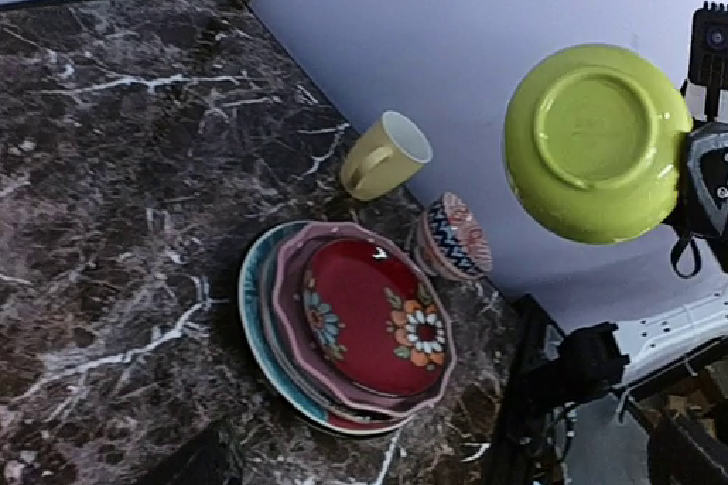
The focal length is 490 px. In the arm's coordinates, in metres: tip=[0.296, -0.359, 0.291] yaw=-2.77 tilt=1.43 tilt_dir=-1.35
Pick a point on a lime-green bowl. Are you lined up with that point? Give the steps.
Lime-green bowl: pixel (597, 120)
Where the gripper would land if lowered straight down: below the picture
Offset right in the picture ≈ 0.051 m
Offset up in the picture ≈ 0.151 m
Picture right, in the arm's axes = (cos(yaw), sin(yaw)) = (cos(-2.77), sin(-2.77)) = (-0.932, -0.363)
Picture up, in the arm's axes = (-sin(yaw), cos(yaw)) = (0.363, -0.932)
Move = offset right · picture right + offset up · picture up = 0.051 · (-0.932, -0.363) + 0.151 · (0.363, -0.932) = (0.007, -0.159) m
Target = tip + move = (0.296, -0.359) + (0.007, -0.159) = (0.303, -0.518) m
Length of the move = √(0.007² + (-0.159)²) = 0.159 m
Lined up (within 0.02 m)? 0.159 ≥ 0.02, so no
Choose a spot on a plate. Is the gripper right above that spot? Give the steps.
Plate: pixel (296, 253)
Where the gripper would land if lowered straight down: below the picture
Offset right in the picture ≈ 0.037 m
Offset up in the picture ≈ 0.254 m
Picture right, in the arm's axes = (cos(yaw), sin(yaw)) = (cos(-2.77), sin(-2.77)) = (-0.932, -0.363)
Picture up, in the arm's axes = (-sin(yaw), cos(yaw)) = (0.363, -0.932)
Move = offset right · picture right + offset up · picture up = 0.037 · (-0.932, -0.363) + 0.254 · (0.363, -0.932) = (0.058, -0.250) m
Target = tip + move = (0.296, -0.359) + (0.058, -0.250) = (0.354, -0.609) m
Length of the move = √(0.058² + (-0.250)²) = 0.257 m
Lined up (within 0.02 m)? 0.257 ≥ 0.02, so no
